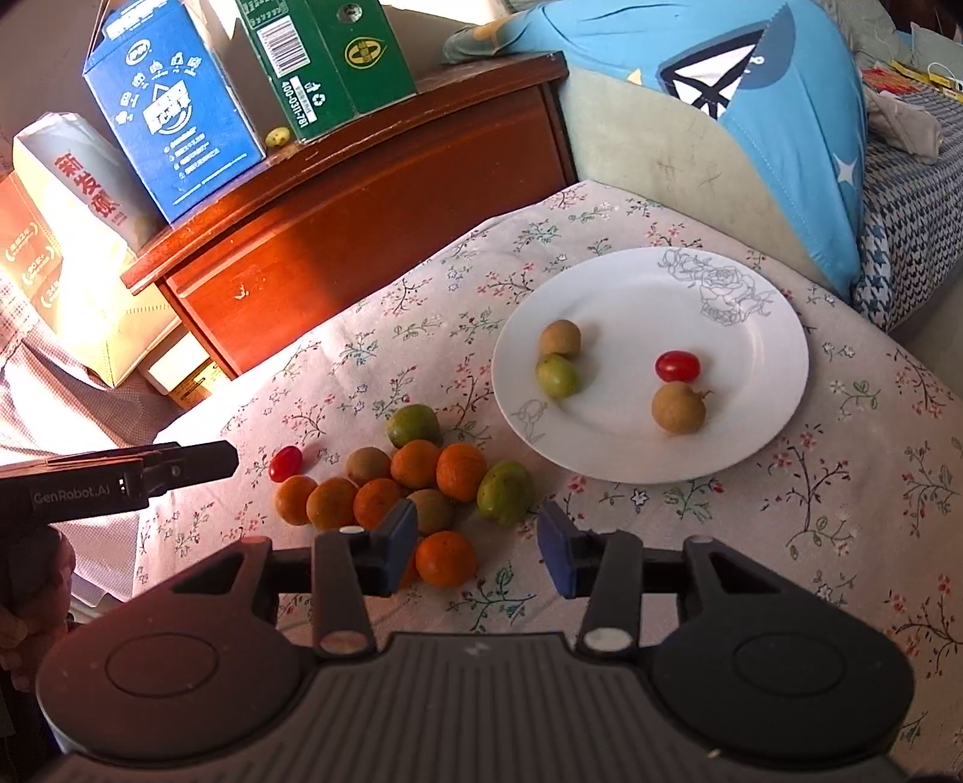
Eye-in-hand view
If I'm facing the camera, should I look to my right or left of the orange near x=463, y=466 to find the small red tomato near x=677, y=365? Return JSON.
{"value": "left"}

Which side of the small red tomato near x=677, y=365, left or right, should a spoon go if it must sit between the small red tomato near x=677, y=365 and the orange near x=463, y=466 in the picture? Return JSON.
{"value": "left"}

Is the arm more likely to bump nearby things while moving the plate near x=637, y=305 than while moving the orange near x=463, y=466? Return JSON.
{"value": "yes"}

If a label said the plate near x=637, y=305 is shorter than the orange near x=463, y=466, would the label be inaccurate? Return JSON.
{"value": "yes"}

